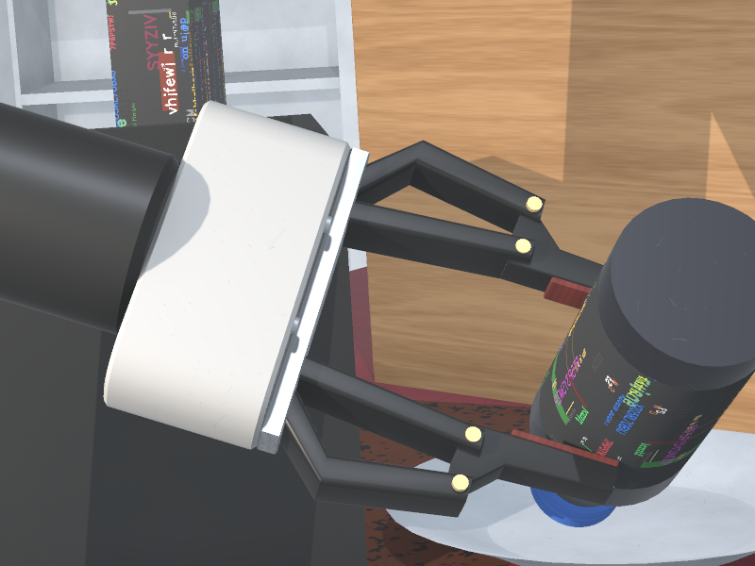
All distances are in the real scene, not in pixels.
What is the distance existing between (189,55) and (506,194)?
0.816m

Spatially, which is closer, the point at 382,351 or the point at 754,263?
the point at 754,263

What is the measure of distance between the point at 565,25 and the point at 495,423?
0.855 feet

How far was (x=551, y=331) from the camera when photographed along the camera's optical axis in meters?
1.338

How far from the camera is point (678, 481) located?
113.8 cm

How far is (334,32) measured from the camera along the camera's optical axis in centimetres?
273.1

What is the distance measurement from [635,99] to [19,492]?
0.492 metres

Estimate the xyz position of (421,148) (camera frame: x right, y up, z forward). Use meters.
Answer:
(0.013, 0.040, 0.603)

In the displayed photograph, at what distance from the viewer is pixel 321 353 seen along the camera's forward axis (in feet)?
3.204

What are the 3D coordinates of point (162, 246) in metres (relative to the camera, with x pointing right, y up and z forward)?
(-0.060, 0.010, 0.566)

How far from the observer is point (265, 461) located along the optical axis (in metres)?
0.983

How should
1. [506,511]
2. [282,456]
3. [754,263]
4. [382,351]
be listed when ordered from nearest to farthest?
[754,263] < [282,456] < [506,511] < [382,351]

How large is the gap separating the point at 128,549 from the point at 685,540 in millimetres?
285

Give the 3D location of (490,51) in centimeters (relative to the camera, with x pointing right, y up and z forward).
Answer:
(7.4, 15.3, 133.2)

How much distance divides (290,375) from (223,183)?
0.059 meters

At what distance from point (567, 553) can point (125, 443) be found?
0.765 ft

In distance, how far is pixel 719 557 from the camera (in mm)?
955

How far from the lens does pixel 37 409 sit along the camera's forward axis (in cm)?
96.6

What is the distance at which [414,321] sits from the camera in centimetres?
141.8

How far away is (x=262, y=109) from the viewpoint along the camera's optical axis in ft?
9.041

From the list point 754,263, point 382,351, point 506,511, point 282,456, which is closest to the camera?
point 754,263
